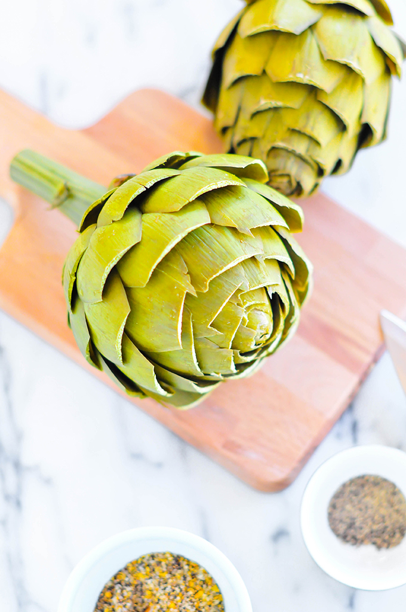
Question: width of the artichoke stem seen at (55, 184)? Use cm.
Answer: 1.9 centimetres

Question: How much is the width of the artichoke seen at (177, 271)? Use cm.
Answer: 10.8 centimetres

Question: Need to know the nearer one: the artichoke leaf seen at (186, 188) or the artichoke stem seen at (55, 184).
Answer: the artichoke leaf

